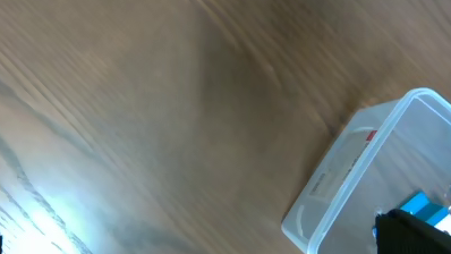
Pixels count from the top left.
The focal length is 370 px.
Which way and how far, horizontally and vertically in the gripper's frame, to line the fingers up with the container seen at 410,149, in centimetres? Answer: Right: 23.8 centimeters, then down: 16.2 centimeters.
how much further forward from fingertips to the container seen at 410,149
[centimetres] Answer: 27.8 centimeters.
